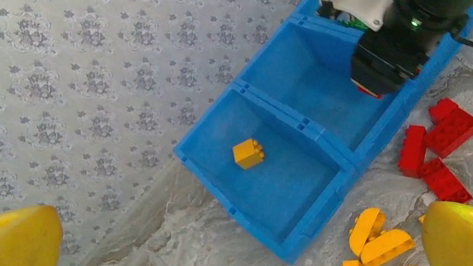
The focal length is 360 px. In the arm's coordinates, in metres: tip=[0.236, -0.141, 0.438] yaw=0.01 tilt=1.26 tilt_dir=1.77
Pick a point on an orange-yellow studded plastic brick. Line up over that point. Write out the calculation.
Orange-yellow studded plastic brick: at (394, 242)
Where the gripper would land: below the picture
Offset right in the picture ≈ -0.018 m
Offset up in the picture ≈ 0.124 m
Picture right, in the arm's axes = (cos(yaw), sin(yaw)) = (cos(0.01), sin(0.01)) = (1.000, 0.010)
Picture up, in the arm's axes = (-sin(yaw), cos(yaw)) = (-0.010, 1.000)
Move = offset right × picture right + offset up × picture up = -0.018 × (1.000, 0.010) + 0.124 × (-0.010, 1.000) = (-0.019, 0.124) m
Goal = tip + move = (0.236, -0.141) + (-0.019, 0.124) = (0.217, -0.017) m
Distance to move = √((-0.019)² + 0.124²) = 0.125 m
Lined up before the move (within 0.02 m)? 0.125 ≥ 0.02, so no
